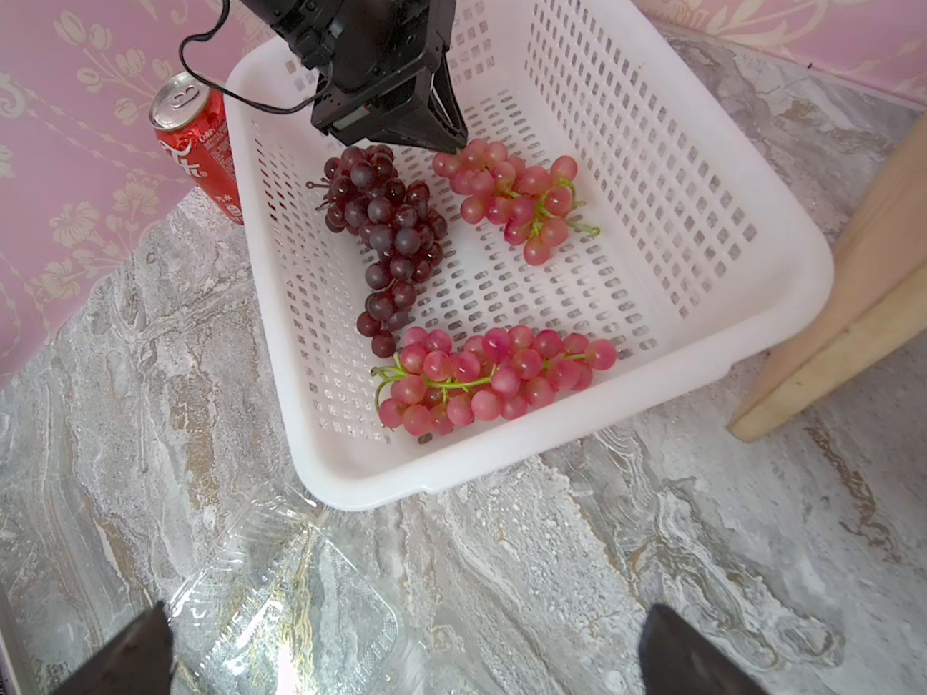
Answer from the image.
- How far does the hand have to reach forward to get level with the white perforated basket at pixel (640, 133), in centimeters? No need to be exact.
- 26 centimeters.
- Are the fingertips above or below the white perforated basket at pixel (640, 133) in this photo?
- Below.
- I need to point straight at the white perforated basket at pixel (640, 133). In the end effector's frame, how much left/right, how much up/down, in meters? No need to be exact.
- Right by 0.15 meters, then up by 0.07 meters.
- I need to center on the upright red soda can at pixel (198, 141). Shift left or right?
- Left.
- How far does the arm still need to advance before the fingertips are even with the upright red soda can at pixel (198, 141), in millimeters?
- 337 millimeters.
